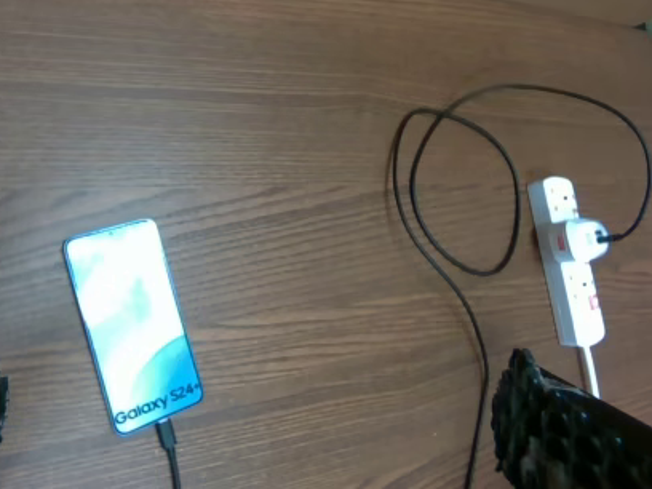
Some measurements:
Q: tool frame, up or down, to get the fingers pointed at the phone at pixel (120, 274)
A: down
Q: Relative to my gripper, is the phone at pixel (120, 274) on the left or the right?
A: left
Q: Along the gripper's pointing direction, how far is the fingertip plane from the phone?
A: 0.279 m
